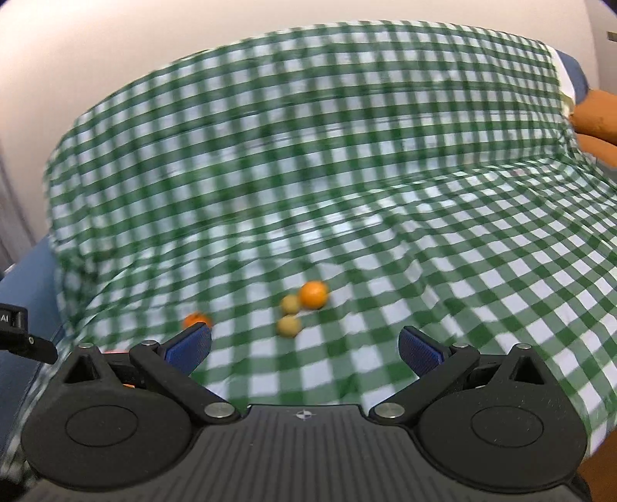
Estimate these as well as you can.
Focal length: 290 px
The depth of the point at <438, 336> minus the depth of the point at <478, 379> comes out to 22 centimetres.
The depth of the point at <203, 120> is 56 centimetres.
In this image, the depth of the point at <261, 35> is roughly 53 centimetres.
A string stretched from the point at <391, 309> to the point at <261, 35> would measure 65 centimetres.
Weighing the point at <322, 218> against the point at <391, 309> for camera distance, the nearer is the point at <391, 309>.
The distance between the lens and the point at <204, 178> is 59 centimetres.
